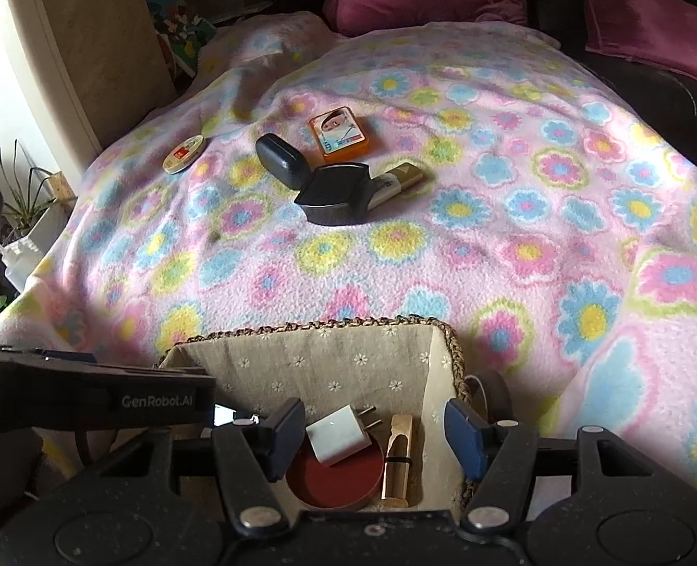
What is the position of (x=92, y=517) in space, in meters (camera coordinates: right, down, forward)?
(-0.045, 0.038, 0.046)

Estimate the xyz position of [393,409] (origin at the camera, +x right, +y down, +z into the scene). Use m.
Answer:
(0.033, 0.096, 0.283)

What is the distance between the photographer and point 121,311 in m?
0.352

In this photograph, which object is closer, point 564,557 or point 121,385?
point 564,557

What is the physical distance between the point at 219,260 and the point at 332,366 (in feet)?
0.532

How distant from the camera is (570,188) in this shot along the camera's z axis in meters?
0.352

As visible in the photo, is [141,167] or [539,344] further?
[141,167]

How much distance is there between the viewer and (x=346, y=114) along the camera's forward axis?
46.8 cm

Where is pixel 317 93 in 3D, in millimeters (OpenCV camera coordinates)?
(-51, -288, 542)

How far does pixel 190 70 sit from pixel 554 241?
949 millimetres

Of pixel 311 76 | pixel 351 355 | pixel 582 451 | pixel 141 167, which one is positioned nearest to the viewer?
pixel 582 451

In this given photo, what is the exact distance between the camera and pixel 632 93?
0.636 meters

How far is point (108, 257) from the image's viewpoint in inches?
16.17

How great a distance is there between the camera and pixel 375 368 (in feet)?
0.890

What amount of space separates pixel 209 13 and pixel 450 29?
807 mm

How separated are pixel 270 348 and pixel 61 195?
25.70 inches

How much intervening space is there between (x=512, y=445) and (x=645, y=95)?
991 millimetres

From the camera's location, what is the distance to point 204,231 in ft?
1.320

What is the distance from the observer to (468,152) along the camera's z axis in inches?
17.11

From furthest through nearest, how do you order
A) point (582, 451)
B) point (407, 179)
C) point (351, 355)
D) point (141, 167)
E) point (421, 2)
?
point (421, 2) → point (141, 167) → point (407, 179) → point (351, 355) → point (582, 451)

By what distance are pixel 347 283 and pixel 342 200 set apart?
84 millimetres

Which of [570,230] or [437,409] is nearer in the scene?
[437,409]

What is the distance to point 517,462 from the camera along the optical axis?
0.226 ft
